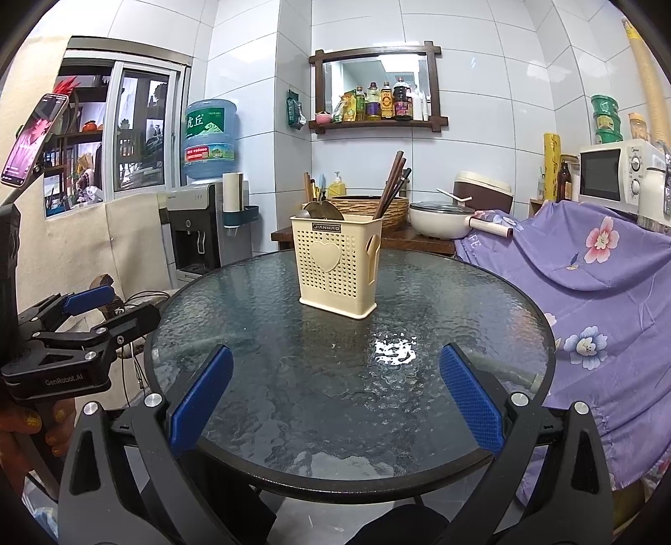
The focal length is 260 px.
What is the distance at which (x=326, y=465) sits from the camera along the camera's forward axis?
17.2cm

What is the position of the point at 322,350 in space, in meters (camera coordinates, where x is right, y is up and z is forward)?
(-0.017, -0.108, 0.339)

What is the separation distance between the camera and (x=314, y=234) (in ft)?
1.328

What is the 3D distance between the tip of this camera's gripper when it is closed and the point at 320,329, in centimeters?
26.8

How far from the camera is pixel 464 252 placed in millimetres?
878

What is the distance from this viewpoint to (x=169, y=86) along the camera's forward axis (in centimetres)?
88.8

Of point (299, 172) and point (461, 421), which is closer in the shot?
point (461, 421)

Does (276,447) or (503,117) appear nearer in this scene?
(276,447)

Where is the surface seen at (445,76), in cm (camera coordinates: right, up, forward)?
(60.8, 107.6, 102.9)

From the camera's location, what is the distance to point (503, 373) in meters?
0.259

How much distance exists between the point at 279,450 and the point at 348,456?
0.061 m

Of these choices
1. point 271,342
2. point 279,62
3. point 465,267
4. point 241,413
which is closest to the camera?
point 241,413

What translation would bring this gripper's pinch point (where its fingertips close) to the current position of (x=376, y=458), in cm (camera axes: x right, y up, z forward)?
(3.5, -12.4, 4.8)

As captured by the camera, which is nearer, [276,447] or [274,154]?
[276,447]

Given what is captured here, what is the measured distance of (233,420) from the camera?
215 mm

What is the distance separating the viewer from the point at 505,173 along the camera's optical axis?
110.3cm

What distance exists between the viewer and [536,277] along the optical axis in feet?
2.113

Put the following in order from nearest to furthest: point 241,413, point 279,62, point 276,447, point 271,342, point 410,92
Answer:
point 276,447 < point 241,413 < point 271,342 < point 279,62 < point 410,92

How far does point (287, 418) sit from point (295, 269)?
1.527 ft

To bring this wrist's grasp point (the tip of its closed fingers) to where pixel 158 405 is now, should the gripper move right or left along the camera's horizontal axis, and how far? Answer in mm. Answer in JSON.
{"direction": "left", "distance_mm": 59}

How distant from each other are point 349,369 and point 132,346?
0.562 meters

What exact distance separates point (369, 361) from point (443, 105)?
54.68 inches

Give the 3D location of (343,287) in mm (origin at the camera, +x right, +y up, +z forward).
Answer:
(13, -26, 409)

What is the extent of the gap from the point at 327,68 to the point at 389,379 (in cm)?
165.6

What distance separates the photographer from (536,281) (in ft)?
2.096

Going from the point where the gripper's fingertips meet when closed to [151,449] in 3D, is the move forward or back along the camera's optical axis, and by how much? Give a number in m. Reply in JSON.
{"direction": "back", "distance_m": 0.085}

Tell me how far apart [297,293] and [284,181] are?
0.868 meters
